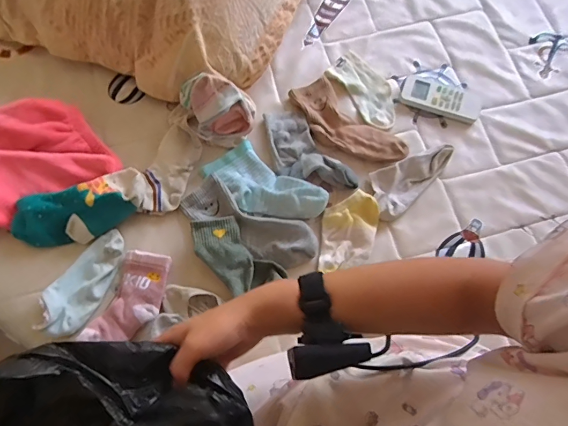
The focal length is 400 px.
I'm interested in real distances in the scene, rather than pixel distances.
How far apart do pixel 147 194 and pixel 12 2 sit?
1.332ft

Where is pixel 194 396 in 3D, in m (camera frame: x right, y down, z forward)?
(-0.076, 0.155, 0.321)

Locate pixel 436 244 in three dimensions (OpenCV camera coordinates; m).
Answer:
(0.228, 0.052, 0.647)

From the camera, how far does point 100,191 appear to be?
1.870ft

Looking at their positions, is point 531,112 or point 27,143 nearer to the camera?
point 27,143

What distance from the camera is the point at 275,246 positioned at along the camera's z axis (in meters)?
0.59

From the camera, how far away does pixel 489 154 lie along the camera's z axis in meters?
0.71

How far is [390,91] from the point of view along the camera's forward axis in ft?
2.40

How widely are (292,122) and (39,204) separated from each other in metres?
0.41

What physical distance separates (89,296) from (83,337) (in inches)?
2.78

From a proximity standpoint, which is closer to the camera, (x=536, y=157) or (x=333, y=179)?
(x=333, y=179)

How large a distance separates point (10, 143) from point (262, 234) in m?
0.42

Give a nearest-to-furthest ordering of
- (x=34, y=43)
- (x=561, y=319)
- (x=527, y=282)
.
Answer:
(x=561, y=319) < (x=527, y=282) < (x=34, y=43)

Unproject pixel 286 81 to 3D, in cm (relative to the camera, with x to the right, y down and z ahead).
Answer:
(-0.1, -22.8, 73.4)

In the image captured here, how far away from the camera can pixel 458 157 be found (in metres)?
0.70

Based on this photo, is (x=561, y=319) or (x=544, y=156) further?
(x=544, y=156)

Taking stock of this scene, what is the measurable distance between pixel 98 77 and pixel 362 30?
0.48 meters

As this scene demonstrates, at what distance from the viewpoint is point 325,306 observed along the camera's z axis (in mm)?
366

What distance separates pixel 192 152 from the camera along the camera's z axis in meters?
0.64

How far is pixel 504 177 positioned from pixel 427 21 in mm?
326

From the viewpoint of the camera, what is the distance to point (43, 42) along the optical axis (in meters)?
0.68

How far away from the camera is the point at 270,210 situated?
0.63m

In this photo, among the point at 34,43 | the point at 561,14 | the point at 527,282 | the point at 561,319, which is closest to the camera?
the point at 561,319
